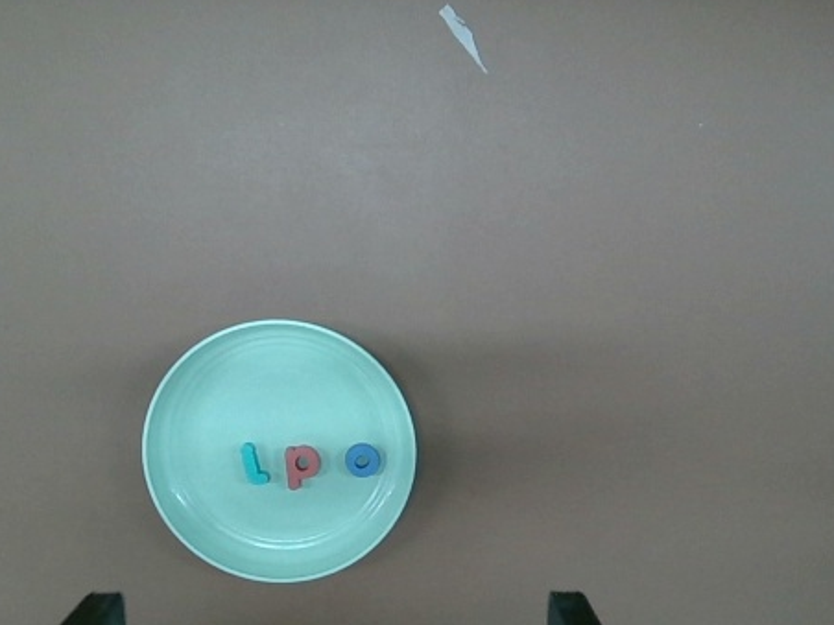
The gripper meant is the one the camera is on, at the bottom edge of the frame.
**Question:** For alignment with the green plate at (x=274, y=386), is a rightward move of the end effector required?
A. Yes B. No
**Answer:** B. No

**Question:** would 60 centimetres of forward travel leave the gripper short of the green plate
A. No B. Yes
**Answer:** A. No

